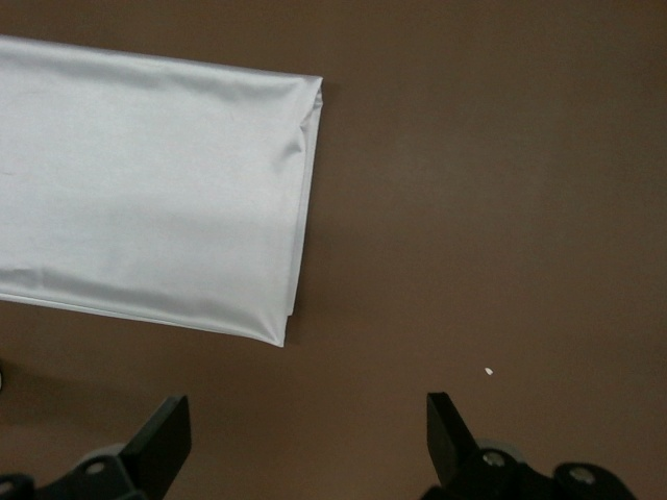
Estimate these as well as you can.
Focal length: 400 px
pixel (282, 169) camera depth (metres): 0.513
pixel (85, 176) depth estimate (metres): 0.535
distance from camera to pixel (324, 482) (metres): 0.576
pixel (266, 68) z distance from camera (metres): 0.509
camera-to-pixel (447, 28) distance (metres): 0.492
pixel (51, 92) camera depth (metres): 0.525
